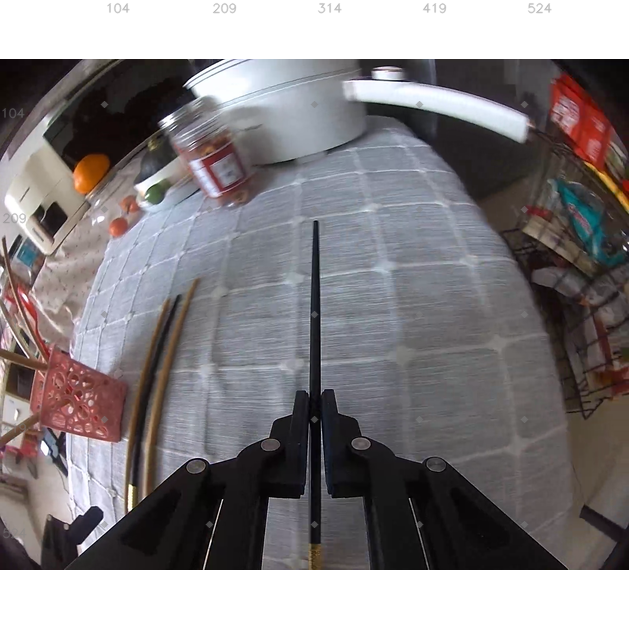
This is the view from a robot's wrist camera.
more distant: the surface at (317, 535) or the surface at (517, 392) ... the surface at (517, 392)
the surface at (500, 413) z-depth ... 112 mm
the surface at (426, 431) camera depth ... 124 mm
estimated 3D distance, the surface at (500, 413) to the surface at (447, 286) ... 95 mm
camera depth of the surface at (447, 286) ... 153 mm
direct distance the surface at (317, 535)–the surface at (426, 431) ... 84 mm
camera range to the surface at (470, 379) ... 127 mm
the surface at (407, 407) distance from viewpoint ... 132 mm
